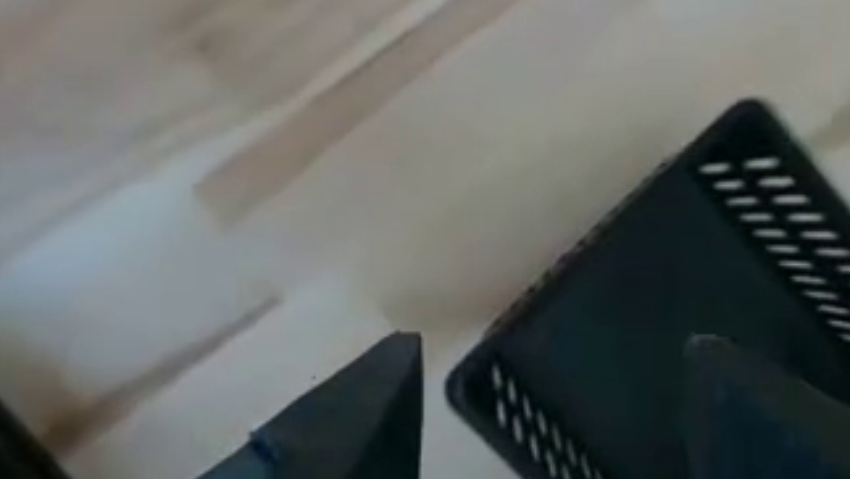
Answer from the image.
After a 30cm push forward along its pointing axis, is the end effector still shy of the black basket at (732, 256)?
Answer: Nope
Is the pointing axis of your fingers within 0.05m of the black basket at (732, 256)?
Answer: Nope
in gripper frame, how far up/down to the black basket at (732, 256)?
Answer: Down by 4.9cm
